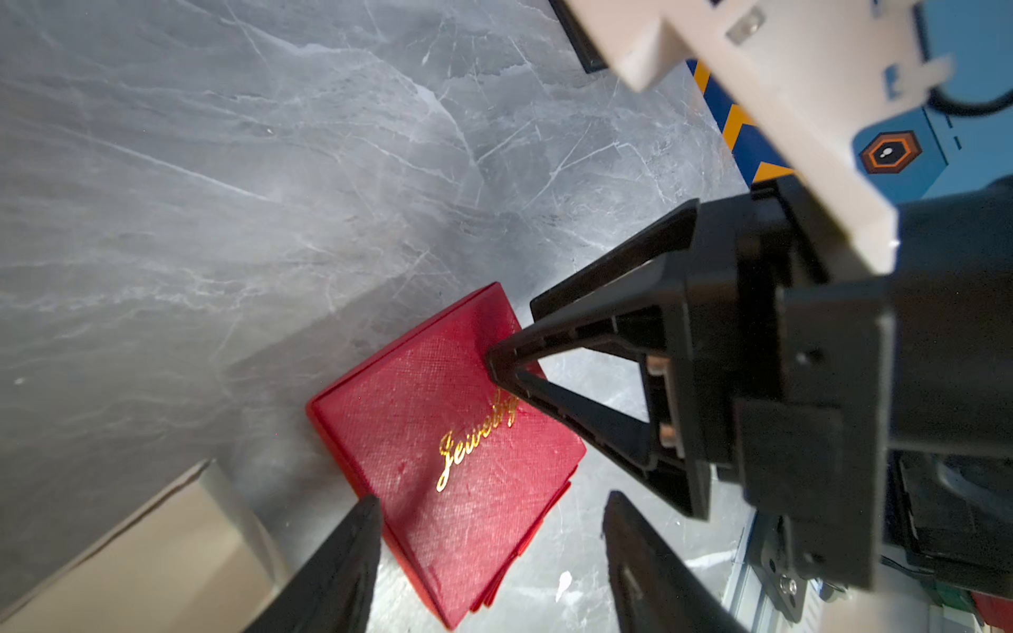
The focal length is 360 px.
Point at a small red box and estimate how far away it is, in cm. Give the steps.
Location: (466, 462)
Edges: (398, 340), (525, 546)
Size in pixels = √((525 − 398)² + (546 − 340)²) = 242 px
Physical size ≈ 8.9 cm
Distance from the camera = focal length × physical size ÷ size in pixels = 360 × 8.9 ÷ 242 = 13.2 cm
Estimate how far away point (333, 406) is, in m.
0.112
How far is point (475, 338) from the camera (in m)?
0.143
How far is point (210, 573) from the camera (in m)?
0.092
